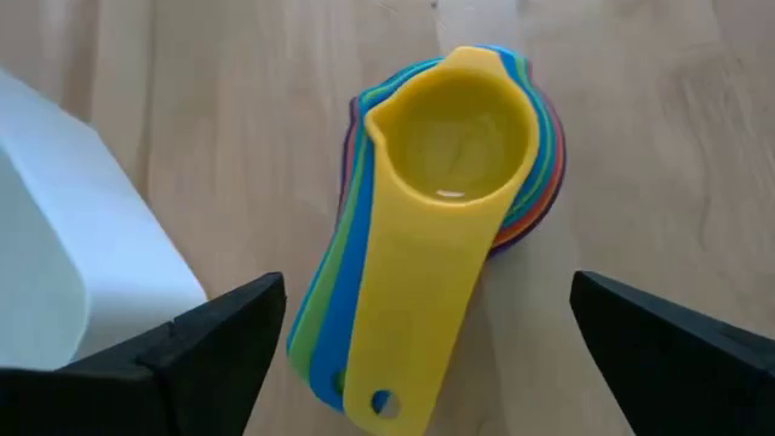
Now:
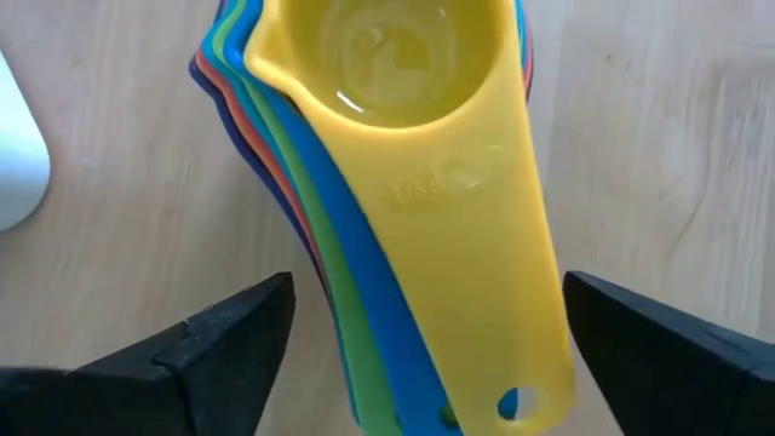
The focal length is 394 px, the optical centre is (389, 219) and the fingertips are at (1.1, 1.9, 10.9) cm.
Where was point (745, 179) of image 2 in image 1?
[744, 149]
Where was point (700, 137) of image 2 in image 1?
[685, 128]
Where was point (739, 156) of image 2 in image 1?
[729, 133]
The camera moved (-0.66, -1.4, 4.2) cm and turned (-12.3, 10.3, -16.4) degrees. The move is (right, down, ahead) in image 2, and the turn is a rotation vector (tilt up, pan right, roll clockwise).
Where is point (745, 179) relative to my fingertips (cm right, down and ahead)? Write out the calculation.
Match in image 1: (744, 149)
Lens distortion: small
Without the rotation = (744, 149) rotated by (12.3, -10.3, 16.4) degrees = (657, 160)
Shift in x = 657 − 745 = -88 px
Pixels from centre = 657 − 389 = 268 px
Depth = (focal length × move right − pixels from centre × move ahead) / shift = (394 × (-0.66) − 268 × 4.2) / (-88) = (-260.04 − 1125.6) / (-88) = -1385.64 / (-88) = 15.7 cm
Right of the camera ≈ 14.4 cm
Down from the camera ≈ -1.6 cm
From the fingertips = (right, down, depth) − fingertips = (14.4, -1.6, 15.7) − (1.1, 1.9, 10.9) = (13.3, -3.5, 4.8) cm
Would the fingertips close on that exact spot? no
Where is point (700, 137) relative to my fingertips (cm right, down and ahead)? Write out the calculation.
Match in image 1: (685, 128)
Lens distortion: small
Without the rotation = (685, 128) rotated by (12.3, -10.3, 16.4) degrees = (621, 125)
Shift in x = 621 − 700 = -79 px
Pixels from centre = 621 − 389 = 232 px
Depth = (focal length × move right − pixels from centre × move ahead) / shift = (394 × (-0.66) − 232 × 4.2) / (-79) = (-260.04 − 974.4) / (-79) = -1234.44 / (-79) = 15.6 cm
Right of the camera ≈ 12.5 cm
Down from the camera ≈ -3.3 cm
From the fingertips = (right, down, depth) − fingertips = (12.5, -3.3, 15.6) − (1.1, 1.9, 10.9) = (11.4, -5.2, 4.7) cm
Would the fingertips close on that exact spot? no
